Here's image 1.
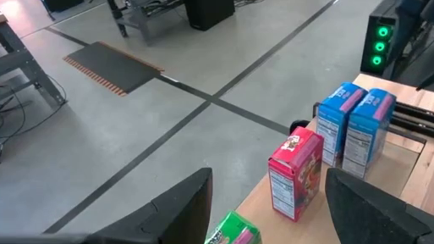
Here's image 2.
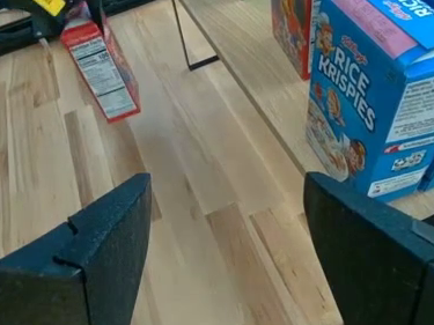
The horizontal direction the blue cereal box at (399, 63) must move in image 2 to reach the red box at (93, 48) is left.
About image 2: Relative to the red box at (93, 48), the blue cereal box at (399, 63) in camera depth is closer.
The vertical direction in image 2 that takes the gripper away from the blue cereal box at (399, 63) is down.
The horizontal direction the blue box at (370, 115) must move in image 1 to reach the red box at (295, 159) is left.
